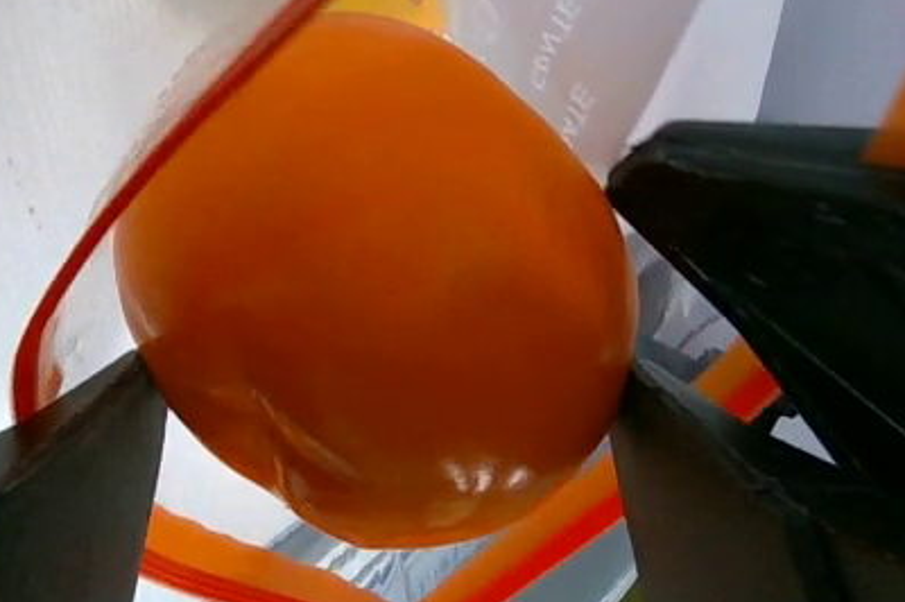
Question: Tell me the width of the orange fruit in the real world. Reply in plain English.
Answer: Best guess: 2.8 in.

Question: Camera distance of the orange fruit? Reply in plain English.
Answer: 4.5 in from the camera.

